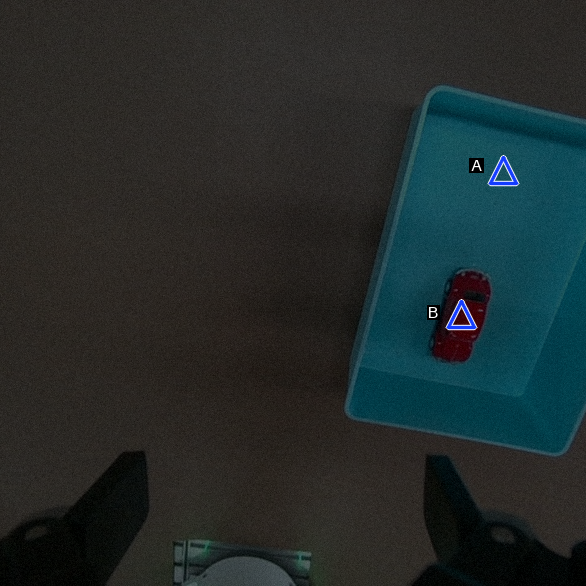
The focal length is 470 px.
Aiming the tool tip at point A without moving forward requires 20.6 centimetres to the right and 15.2 centimetres up.
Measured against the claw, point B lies right.
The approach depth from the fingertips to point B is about 34.3 centimetres.
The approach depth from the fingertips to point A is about 35.1 centimetres.
